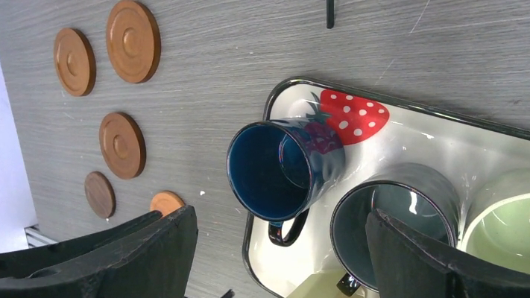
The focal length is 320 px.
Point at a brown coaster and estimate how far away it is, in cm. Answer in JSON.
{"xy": [74, 62], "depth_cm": 53.6}
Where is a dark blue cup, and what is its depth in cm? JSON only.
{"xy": [285, 152], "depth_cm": 35.2}
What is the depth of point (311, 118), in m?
0.32
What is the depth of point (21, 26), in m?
0.61
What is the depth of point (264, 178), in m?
0.33
